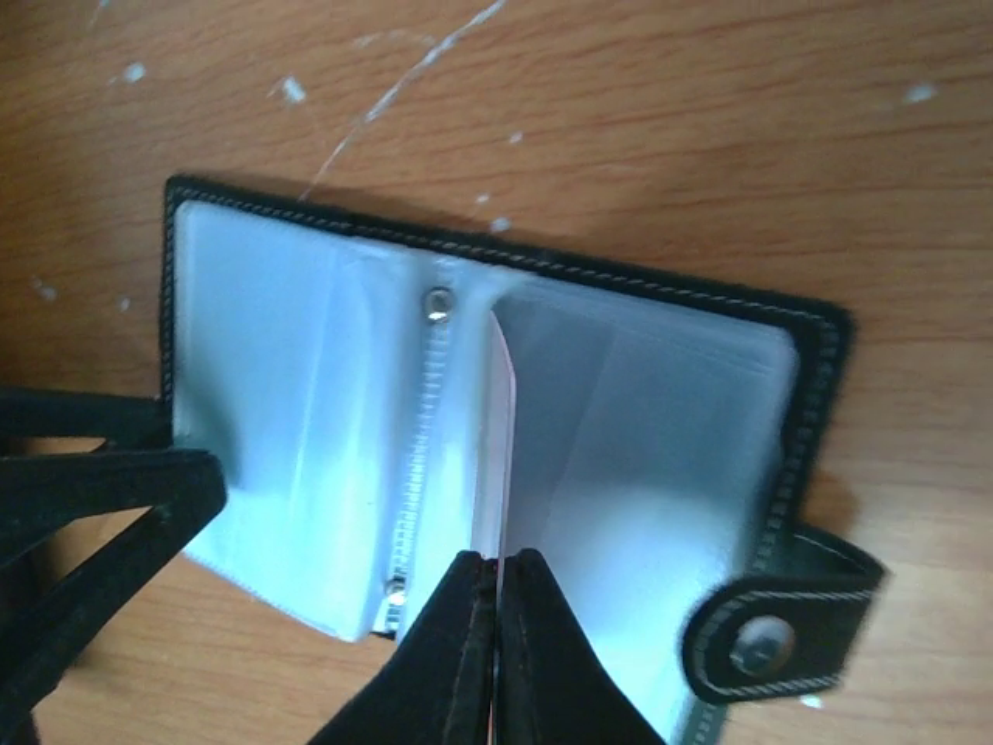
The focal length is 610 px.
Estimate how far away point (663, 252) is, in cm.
11.4
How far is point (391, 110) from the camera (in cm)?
12.7
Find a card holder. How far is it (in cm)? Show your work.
Location: (411, 395)
Opposite edges: (170, 407), (838, 540)
Span in pixels = √((838 - 170)² + (540 - 407)²) = 681 px
Real span ≈ 15.5 cm
Depth = focal length · real span / span in pixels = 610 · 15.5 / 681 = 13.9 cm
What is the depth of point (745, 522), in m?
0.12
